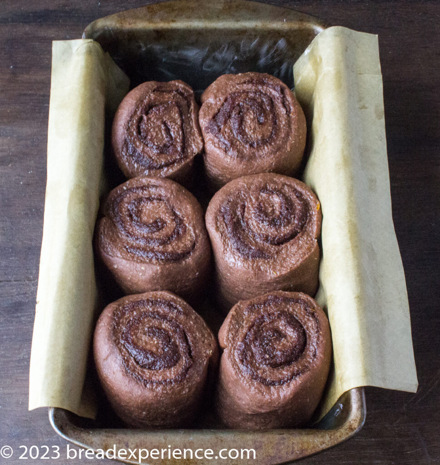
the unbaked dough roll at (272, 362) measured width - 5.5 centimeters
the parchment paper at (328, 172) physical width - 19.2 centimeters
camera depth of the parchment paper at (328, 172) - 39.7 centimeters
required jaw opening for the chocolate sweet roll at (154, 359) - 6.0 centimeters
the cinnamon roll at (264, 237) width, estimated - 5.9 centimeters
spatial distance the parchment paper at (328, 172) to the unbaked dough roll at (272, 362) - 10.8 centimeters
